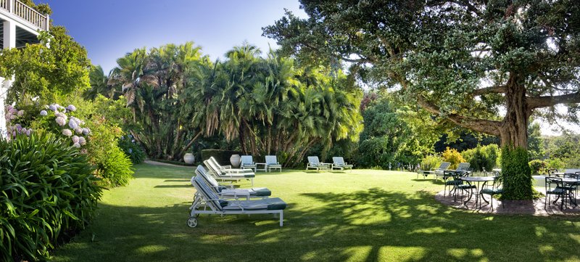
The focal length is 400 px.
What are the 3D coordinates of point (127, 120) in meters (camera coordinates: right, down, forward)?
(-11.21, -0.70, 27.38)

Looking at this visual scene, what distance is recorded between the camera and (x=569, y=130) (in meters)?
12.9

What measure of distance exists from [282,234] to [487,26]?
22.1ft

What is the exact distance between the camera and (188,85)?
27.6m

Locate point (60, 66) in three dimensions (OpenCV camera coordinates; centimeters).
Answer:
(-701, -197, 1209)

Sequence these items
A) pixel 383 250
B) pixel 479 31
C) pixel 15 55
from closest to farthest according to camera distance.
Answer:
pixel 383 250 → pixel 479 31 → pixel 15 55

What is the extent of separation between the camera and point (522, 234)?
6730 millimetres

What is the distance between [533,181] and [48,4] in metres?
24.3

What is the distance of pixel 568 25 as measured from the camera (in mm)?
8969

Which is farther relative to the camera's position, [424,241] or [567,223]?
[567,223]

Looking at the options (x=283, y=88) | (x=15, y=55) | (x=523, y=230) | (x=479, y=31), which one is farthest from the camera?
(x=283, y=88)

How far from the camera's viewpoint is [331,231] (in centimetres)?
690

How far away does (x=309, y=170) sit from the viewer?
2203cm

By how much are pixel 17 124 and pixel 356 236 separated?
8.51 m

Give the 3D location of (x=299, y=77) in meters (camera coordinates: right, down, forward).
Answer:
(0.60, -3.54, 26.11)

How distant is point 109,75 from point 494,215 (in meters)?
29.7

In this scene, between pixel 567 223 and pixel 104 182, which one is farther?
pixel 104 182

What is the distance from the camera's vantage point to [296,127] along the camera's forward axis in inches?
983

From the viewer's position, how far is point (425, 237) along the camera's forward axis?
6531 mm

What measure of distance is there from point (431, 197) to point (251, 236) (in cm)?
695

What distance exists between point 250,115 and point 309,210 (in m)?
15.4

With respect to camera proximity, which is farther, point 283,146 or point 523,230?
point 283,146

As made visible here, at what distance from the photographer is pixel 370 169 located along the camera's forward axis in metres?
26.0
